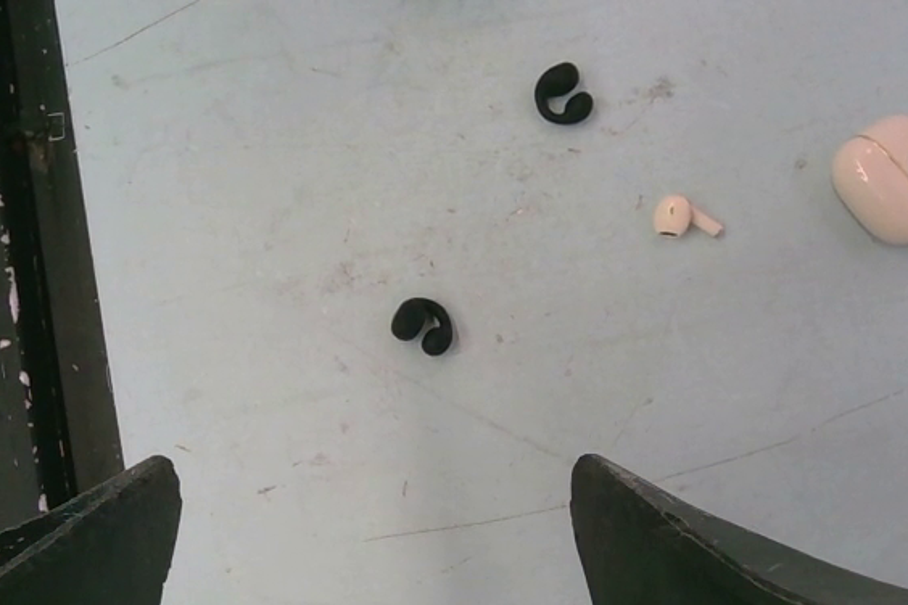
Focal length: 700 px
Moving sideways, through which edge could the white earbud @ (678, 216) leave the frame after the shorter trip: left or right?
right
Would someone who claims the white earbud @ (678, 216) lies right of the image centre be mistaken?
no
